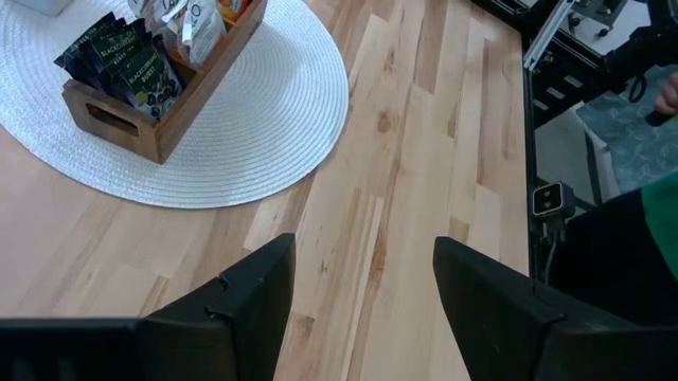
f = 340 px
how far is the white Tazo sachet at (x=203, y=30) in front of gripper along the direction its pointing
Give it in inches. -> Approx. 10.2 inches
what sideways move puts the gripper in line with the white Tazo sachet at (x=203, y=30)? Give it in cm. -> Left 14.1 centimeters
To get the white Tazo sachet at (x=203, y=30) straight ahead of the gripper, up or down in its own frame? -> Up
